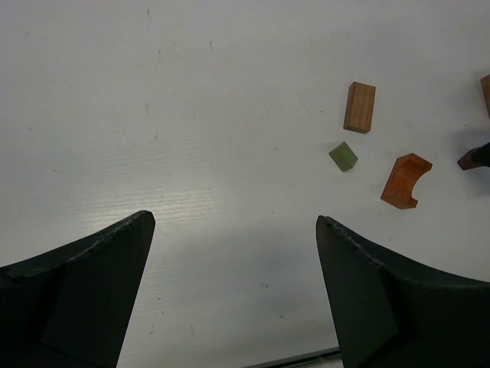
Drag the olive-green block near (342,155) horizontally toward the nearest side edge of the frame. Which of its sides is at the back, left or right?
left

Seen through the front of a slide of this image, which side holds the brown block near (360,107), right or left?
right

